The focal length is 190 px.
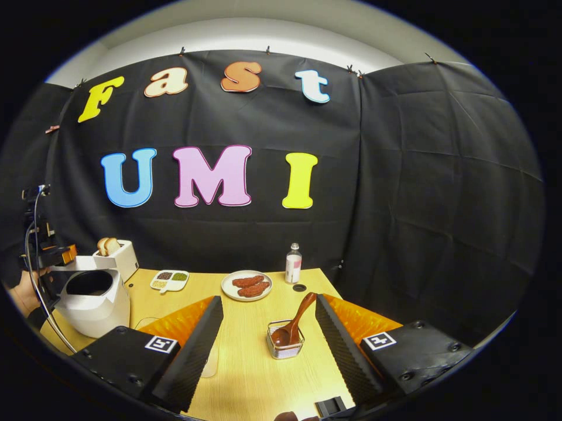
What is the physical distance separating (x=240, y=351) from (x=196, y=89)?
1.186 m

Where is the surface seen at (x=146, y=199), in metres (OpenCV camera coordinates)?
(-0.630, -0.065, 0.712)

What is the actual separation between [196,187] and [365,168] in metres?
0.915

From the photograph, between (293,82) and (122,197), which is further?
(293,82)

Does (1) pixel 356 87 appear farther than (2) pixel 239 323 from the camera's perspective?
Yes

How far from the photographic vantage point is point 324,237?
3.350 feet

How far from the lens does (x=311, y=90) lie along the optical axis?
2.812 feet

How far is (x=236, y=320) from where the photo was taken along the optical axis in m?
0.482

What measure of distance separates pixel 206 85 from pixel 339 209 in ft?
3.413

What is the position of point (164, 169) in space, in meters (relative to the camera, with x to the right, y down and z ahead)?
(-0.526, -0.216, 0.719)

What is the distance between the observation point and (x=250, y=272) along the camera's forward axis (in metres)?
0.759

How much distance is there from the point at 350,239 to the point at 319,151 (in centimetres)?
60.2

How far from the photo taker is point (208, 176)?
0.785 m

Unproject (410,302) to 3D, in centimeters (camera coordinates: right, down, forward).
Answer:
(64.4, 49.8, 64.0)

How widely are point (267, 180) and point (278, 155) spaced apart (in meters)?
0.152

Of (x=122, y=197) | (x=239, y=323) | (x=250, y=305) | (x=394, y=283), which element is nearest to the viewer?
(x=239, y=323)

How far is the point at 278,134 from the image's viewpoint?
0.846 meters

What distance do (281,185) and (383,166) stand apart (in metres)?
0.573

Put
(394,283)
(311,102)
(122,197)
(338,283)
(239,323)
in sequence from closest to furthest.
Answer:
(239,323)
(122,197)
(394,283)
(311,102)
(338,283)

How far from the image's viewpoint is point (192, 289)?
2.024 feet

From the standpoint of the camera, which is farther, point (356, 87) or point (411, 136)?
point (356, 87)

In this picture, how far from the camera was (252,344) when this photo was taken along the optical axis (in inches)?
15.16

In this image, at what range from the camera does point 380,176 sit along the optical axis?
35.39 inches
